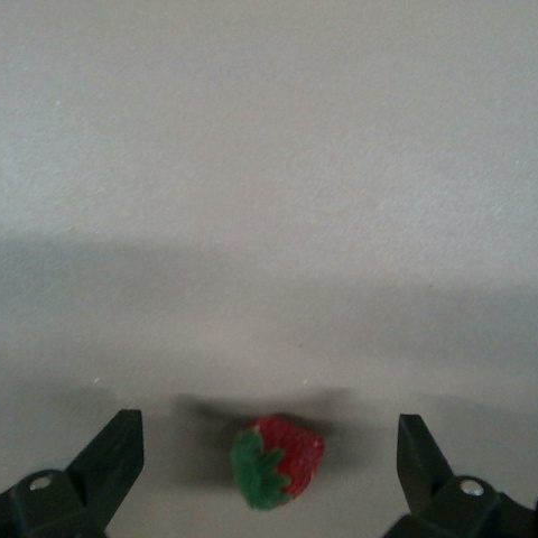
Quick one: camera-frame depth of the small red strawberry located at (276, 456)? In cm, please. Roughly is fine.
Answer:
Looks like 15 centimeters.
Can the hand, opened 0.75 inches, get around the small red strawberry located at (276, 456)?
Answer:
no
